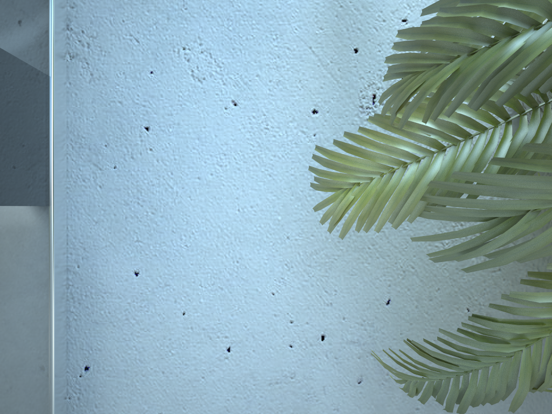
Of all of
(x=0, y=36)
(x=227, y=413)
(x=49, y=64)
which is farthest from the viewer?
(x=227, y=413)

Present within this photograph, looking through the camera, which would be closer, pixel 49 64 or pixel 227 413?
pixel 49 64

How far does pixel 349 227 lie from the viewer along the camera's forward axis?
0.65 meters

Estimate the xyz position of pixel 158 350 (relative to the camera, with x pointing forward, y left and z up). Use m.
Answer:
(0.98, 0.24, -0.29)

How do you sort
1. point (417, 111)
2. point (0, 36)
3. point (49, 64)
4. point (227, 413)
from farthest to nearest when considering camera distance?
point (227, 413)
point (49, 64)
point (0, 36)
point (417, 111)

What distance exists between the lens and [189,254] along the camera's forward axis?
98 cm

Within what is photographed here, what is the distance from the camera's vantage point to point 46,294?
0.90 meters

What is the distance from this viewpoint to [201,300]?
980 millimetres

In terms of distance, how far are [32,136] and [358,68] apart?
635 millimetres

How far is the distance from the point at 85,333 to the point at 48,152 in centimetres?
37

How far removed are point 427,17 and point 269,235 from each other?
55 centimetres

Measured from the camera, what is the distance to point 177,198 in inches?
38.6

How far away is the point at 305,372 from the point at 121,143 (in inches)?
23.7

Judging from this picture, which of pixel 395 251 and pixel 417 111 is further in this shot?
pixel 395 251

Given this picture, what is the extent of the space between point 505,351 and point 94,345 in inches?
30.3

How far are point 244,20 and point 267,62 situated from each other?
97 millimetres

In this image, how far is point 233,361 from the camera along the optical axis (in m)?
0.98

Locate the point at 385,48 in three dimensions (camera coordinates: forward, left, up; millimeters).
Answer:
(979, -224, 325)

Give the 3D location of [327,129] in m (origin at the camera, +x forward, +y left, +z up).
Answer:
(0.98, -0.11, 0.16)

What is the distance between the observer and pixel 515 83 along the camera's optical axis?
389mm

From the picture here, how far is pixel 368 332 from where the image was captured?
3.21ft

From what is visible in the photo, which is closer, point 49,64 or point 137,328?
point 49,64

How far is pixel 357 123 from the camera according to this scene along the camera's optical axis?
979mm
